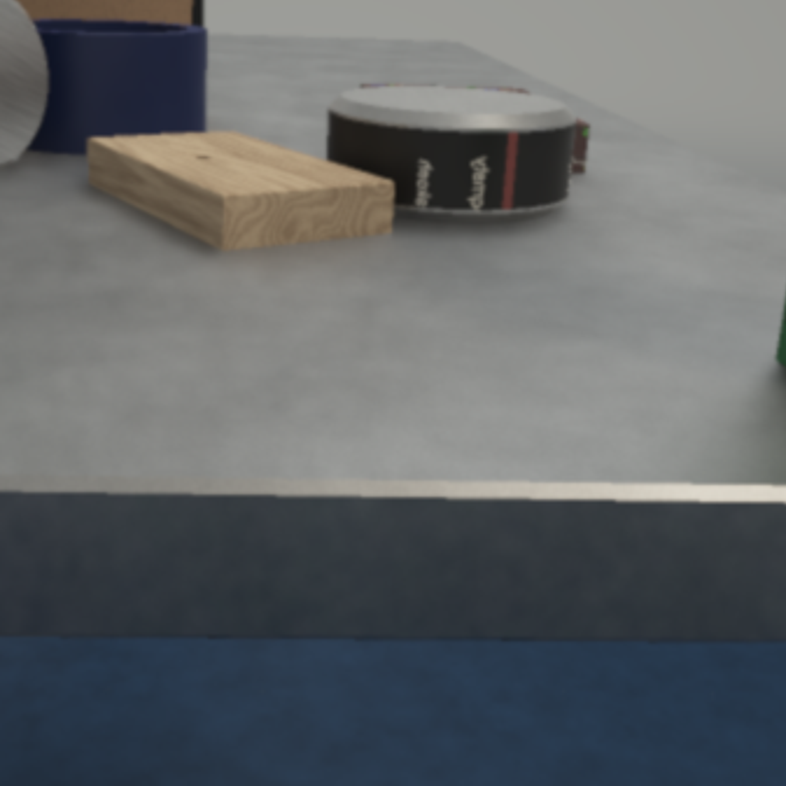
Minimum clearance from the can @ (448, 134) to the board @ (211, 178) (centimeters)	0.6
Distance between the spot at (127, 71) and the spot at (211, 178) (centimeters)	13.8
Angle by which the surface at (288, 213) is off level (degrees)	90
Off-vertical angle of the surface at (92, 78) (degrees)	0
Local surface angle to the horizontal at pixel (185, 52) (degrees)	90
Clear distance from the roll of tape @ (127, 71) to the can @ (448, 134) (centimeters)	8.9
